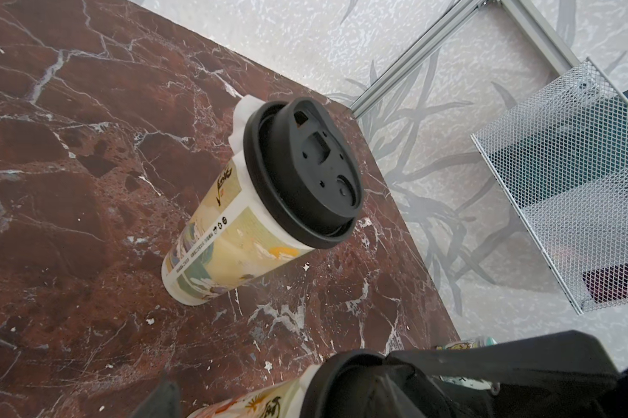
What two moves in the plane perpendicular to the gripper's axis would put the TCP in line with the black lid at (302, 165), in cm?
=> Right: 1.5 cm, then up: 5.2 cm
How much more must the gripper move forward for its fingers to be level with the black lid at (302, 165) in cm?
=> Approx. 8.2 cm
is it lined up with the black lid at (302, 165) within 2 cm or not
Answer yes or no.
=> No
